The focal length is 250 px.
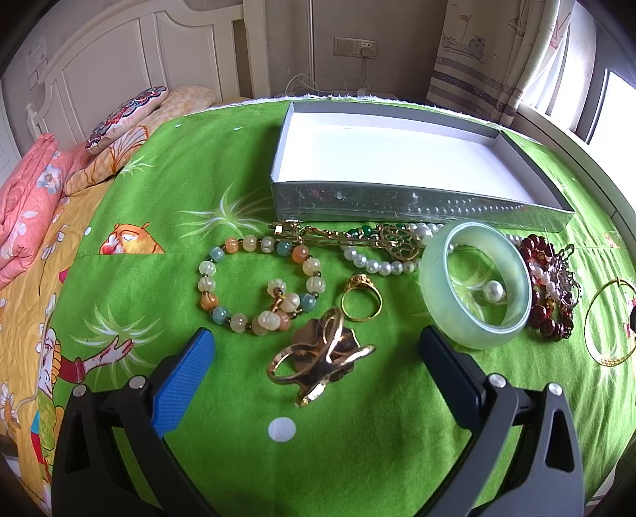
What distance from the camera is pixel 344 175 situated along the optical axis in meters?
0.186

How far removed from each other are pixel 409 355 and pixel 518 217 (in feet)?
0.490

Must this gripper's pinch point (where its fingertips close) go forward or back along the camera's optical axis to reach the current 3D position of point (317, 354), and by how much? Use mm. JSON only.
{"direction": "back", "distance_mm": 36}

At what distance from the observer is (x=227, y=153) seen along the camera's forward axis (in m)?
0.219

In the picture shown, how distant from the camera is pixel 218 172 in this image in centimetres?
19.7

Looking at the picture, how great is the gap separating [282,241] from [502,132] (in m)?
0.334

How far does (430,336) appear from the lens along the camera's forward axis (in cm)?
9.7

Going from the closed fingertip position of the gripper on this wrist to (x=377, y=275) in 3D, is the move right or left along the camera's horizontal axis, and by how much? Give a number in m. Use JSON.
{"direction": "right", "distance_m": 0.034}

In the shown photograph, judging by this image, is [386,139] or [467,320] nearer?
[467,320]

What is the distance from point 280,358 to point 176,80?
1121 millimetres

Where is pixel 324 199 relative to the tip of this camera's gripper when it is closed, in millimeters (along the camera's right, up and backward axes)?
(5, 71, -10)

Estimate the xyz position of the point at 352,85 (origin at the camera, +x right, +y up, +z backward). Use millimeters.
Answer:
(147, 731, -818)

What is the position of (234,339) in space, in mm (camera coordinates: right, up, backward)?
(-41, -38, -113)

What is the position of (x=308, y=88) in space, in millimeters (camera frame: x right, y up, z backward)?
(-33, 666, -770)

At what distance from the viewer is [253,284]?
0.131m

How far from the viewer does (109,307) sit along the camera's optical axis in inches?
4.58

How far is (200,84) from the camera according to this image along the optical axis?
716mm

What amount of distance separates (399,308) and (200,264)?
0.114 metres

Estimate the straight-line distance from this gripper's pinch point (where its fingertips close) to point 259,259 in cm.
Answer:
5.0

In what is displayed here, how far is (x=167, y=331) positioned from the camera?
0.369ft

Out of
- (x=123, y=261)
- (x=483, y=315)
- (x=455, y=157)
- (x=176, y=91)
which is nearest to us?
(x=483, y=315)

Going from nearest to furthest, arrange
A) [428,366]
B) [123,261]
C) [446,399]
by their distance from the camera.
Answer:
[446,399]
[428,366]
[123,261]

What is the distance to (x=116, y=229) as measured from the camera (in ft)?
0.508

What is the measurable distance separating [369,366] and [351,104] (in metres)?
0.261

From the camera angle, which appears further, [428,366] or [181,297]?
[181,297]

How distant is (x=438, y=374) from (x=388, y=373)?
2.5 centimetres

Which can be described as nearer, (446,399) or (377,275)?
(446,399)
